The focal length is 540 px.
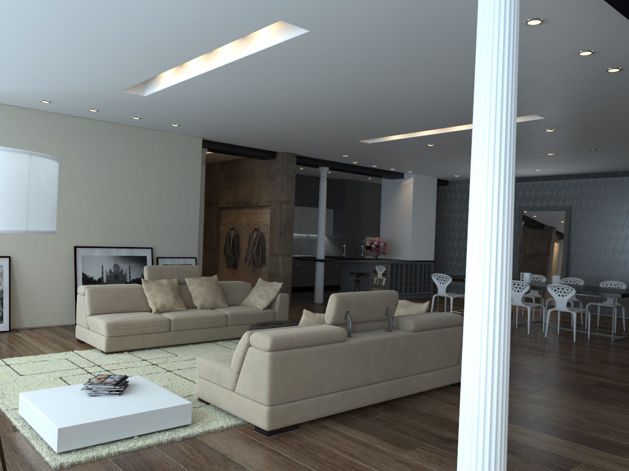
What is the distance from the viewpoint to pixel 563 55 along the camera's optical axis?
4.56 metres

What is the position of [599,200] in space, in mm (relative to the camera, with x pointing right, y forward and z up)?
(6001, 11482, 744)

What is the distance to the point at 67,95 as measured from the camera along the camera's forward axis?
6612mm

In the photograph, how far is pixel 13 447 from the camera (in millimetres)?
3418

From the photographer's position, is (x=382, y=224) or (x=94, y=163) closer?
(x=94, y=163)

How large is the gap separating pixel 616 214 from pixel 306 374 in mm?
9714

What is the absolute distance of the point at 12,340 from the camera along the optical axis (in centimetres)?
664

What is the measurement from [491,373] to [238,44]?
397cm

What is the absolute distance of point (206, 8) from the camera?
3.88m

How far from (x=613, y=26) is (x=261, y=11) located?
2.54 meters

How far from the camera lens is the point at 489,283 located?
204 cm

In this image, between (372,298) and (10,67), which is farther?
(10,67)

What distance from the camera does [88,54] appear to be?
16.4 feet

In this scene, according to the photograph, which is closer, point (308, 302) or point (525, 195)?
point (308, 302)

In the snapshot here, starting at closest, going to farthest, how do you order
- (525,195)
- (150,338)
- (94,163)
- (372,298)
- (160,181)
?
(372,298)
(150,338)
(94,163)
(160,181)
(525,195)

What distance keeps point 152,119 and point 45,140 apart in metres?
1.47

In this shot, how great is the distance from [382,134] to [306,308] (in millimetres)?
3963

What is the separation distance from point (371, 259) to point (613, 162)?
5190 mm

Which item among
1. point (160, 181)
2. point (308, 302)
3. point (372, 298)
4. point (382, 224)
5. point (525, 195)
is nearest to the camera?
point (372, 298)

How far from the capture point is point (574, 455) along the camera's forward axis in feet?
11.9

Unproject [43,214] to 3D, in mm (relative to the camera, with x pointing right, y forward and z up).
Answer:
(-1247, 2511, 98)

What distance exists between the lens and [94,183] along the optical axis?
26.2 feet

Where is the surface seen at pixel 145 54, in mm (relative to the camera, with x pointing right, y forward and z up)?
(-1536, 4945, 1648)
